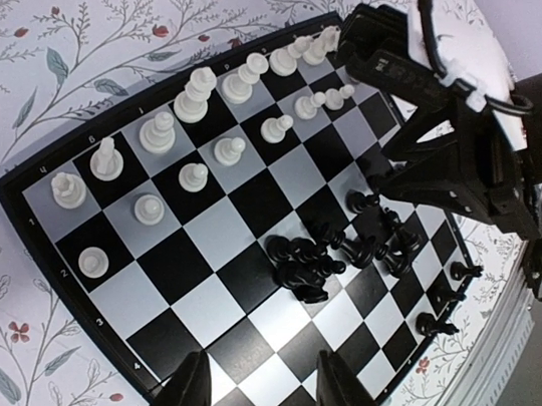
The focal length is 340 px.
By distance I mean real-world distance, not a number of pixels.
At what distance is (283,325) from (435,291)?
0.15m

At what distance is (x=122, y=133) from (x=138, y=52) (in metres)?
0.07

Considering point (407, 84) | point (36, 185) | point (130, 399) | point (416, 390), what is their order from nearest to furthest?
1. point (407, 84)
2. point (36, 185)
3. point (130, 399)
4. point (416, 390)

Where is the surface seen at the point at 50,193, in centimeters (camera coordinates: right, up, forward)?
(-11.4, 0.4, 15.3)

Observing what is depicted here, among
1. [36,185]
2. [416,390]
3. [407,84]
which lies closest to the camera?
[407,84]

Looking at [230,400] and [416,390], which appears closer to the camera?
[230,400]

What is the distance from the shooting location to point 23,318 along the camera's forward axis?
151mm

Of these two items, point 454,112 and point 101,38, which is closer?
point 454,112

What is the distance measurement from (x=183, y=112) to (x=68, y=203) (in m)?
0.08

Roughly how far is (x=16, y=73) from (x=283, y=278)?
0.21 meters

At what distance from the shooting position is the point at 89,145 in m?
0.16

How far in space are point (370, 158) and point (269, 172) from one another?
0.09 m

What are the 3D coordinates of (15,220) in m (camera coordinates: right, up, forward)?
(-0.132, -0.010, 0.143)

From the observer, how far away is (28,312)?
0.15 meters

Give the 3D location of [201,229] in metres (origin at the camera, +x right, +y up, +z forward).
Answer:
(-0.038, -0.014, 0.186)

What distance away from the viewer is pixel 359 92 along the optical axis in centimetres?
25.1

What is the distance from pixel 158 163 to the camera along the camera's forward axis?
17.9 cm

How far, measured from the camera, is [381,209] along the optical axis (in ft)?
0.81

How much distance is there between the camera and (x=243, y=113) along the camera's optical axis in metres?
0.20

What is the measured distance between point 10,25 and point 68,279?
0.17m

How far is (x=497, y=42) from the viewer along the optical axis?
0.44m

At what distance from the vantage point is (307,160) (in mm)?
221
